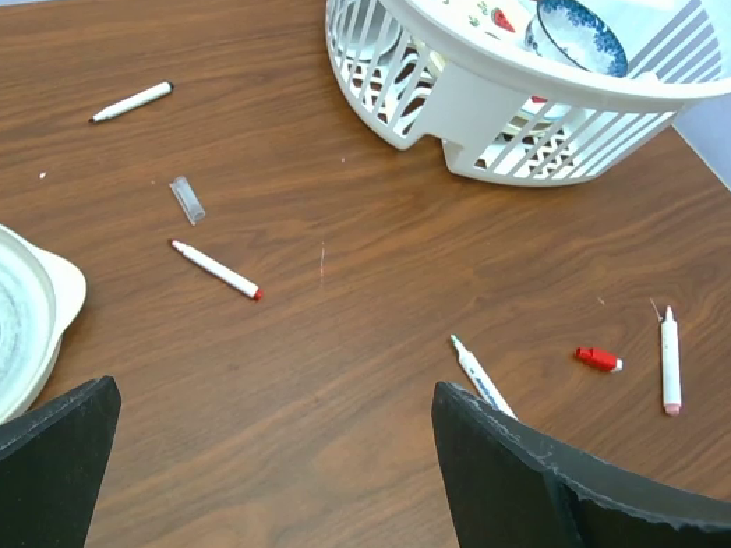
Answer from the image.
Prompt: Compared with the left side of the image, does the right side show less or more of the red cap at pixel (596, 359)? Return JSON.
Response: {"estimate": "more"}

Prompt: If this image were rotated 180 degrees, which side of the red cap at pixel (596, 359) would the gripper be on, right or left? Return JSON.
Response: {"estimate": "right"}

